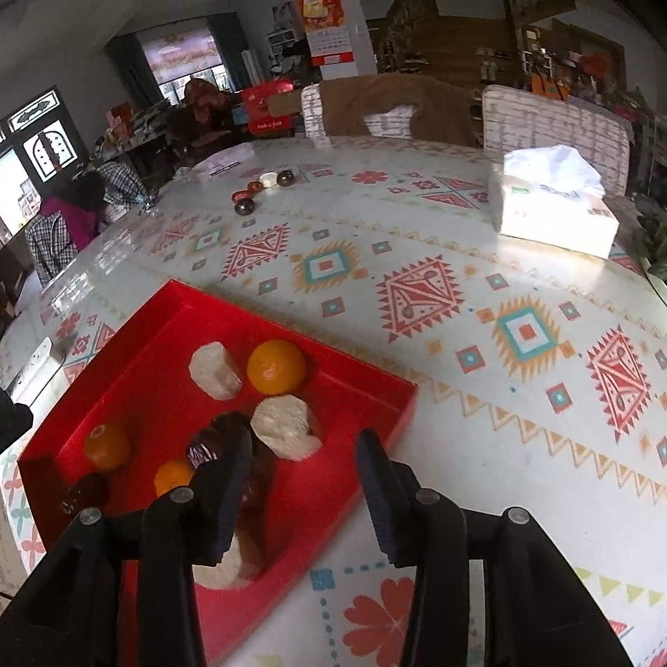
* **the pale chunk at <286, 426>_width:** 0.031 m
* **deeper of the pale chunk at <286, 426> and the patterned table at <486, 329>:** the patterned table
